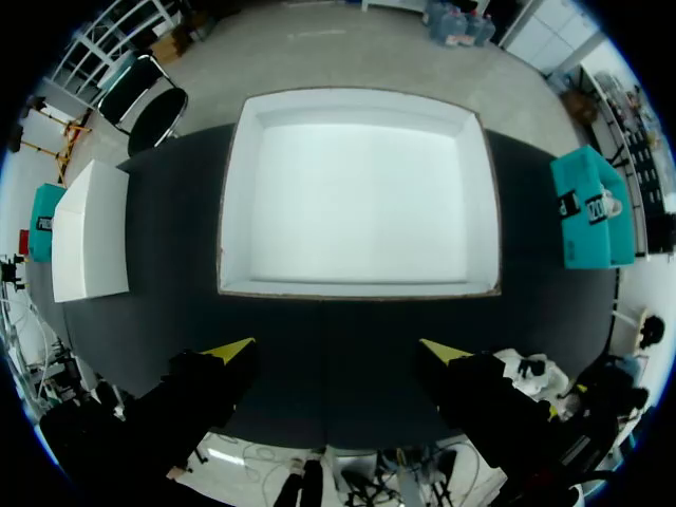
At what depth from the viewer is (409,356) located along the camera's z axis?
347 millimetres

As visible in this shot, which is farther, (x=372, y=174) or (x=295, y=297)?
(x=372, y=174)

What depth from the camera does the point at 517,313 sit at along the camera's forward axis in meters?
0.345

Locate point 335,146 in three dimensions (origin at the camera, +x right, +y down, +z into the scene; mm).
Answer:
(-5, -193, 348)

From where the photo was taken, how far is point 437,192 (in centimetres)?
34.7

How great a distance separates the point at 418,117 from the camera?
29.9 cm

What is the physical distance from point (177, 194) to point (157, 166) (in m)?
0.124

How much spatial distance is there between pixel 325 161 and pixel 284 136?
0.093 m

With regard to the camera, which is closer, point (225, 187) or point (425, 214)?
point (225, 187)

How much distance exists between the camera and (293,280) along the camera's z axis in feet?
1.136

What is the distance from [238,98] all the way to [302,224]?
1.094m

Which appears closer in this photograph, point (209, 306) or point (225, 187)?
point (225, 187)

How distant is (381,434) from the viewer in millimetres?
346

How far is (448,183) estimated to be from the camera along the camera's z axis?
1.139 ft

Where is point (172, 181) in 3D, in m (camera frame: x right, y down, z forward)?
(-0.347, -0.163, 0.352)

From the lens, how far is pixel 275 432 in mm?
347

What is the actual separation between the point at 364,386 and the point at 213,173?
1.561 ft

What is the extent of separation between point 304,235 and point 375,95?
242mm

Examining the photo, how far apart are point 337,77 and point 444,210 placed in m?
1.079

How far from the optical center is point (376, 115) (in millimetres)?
310

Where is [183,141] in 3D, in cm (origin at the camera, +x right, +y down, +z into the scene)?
(-34.2, -26.1, 35.3)
